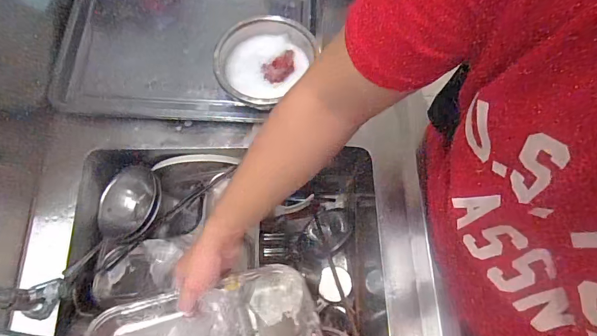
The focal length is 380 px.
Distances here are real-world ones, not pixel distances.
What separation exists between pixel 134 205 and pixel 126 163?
84mm

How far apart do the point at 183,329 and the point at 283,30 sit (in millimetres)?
501

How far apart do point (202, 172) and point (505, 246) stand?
531mm

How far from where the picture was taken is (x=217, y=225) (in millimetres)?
498

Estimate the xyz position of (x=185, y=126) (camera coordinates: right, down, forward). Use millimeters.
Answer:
(-204, -75, 680)

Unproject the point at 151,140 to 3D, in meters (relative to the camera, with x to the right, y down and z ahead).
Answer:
(-0.258, -0.047, 0.661)

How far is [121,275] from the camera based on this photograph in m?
0.66

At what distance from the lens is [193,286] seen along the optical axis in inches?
20.18

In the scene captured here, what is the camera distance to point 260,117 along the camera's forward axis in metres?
0.67

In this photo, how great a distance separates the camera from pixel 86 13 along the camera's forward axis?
0.76 m

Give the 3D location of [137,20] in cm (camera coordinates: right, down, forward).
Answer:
(-33.7, -30.8, 78.8)

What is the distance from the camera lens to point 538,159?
10.42 inches

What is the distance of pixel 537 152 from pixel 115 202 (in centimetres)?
66.5

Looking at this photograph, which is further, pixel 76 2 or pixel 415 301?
pixel 76 2

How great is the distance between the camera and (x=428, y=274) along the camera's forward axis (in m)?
0.62

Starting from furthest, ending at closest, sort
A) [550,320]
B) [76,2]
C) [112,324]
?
[76,2], [112,324], [550,320]

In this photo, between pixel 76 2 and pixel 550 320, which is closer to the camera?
pixel 550 320

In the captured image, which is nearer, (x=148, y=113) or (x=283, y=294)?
(x=283, y=294)

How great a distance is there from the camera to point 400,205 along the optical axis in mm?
649

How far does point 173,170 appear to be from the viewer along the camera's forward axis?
2.319ft

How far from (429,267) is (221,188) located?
1.268 ft

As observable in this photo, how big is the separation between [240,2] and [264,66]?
0.677ft

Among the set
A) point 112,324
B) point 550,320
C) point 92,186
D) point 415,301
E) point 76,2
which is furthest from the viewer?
point 76,2
